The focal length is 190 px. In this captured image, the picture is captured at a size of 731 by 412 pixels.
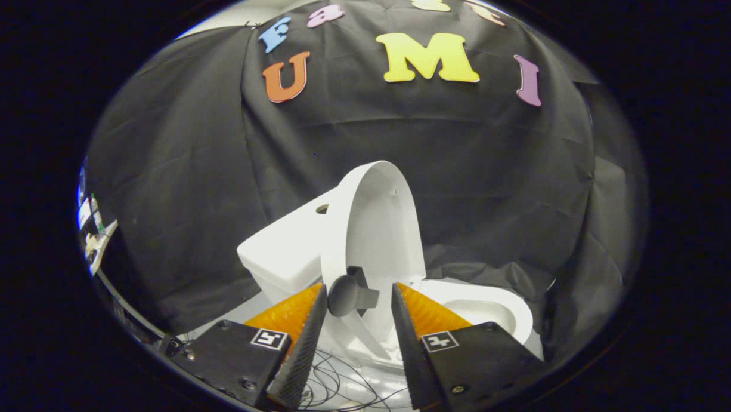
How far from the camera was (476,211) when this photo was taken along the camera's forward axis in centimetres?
82.5

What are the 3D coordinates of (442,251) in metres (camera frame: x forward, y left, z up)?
(1.016, -0.445, -0.299)

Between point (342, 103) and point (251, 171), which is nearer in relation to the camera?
point (342, 103)

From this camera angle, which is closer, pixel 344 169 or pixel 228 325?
pixel 228 325

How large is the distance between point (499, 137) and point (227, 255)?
1.510m

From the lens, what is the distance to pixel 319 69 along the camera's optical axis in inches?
26.27

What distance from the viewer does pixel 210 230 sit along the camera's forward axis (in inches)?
29.26

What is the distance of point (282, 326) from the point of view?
0.078 m

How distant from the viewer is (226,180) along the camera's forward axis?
82.2 centimetres

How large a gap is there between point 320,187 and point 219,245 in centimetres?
69.0

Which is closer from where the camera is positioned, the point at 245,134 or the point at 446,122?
the point at 446,122

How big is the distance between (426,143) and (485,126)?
11.12 inches

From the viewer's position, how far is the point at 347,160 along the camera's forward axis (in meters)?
0.908

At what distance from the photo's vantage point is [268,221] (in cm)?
114.3

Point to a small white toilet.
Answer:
(485, 312)

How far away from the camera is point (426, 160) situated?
2.593 ft

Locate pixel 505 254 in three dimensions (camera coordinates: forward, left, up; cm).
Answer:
(84.4, -80.3, -30.8)

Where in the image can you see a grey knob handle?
[351, 294]

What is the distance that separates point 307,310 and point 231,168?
1.064 m

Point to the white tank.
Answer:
[282,249]
